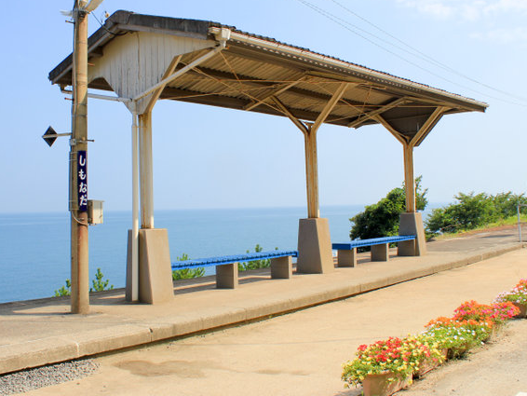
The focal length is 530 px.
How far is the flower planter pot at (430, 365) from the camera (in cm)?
476.6
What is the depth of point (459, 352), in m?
5.219
